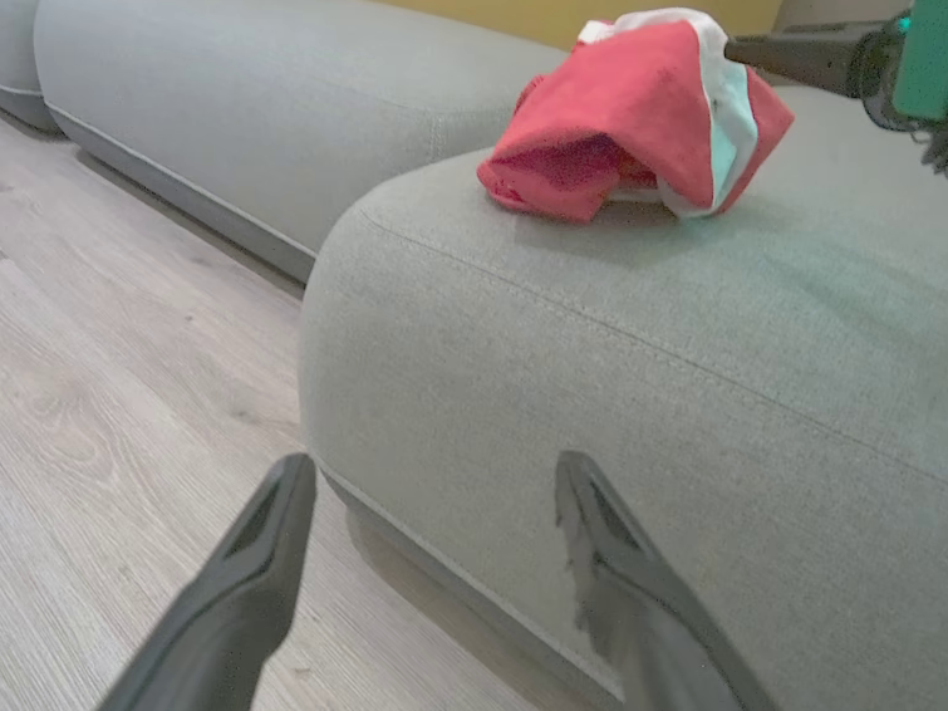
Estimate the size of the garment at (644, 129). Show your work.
True size ~ 13.7 cm
Edges: (558, 217), (724, 48)
Apparent size = sqrt((724 - 558)**2 + (217 - 48)**2) = 237 px
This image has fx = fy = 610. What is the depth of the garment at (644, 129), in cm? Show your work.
Depth = focal length * true size / apparent size = 610 * 13.7 / 237 = 35.3 cm
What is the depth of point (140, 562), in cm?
57.6
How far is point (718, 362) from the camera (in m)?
0.321
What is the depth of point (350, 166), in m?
0.750
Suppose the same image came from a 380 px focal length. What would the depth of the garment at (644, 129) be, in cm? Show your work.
Depth = focal length * true size / apparent size = 380 * 13.7 / 237 = 22.0 cm
